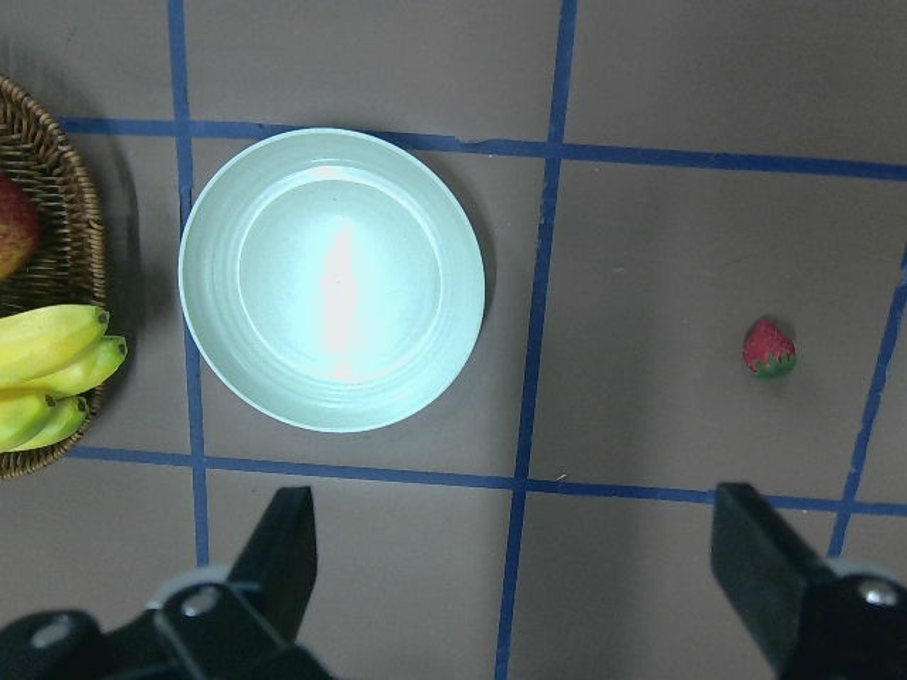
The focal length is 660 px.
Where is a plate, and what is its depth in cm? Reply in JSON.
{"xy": [332, 276], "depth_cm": 44.6}
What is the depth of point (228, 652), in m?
0.09
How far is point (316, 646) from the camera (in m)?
0.54
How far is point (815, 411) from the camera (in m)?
0.47
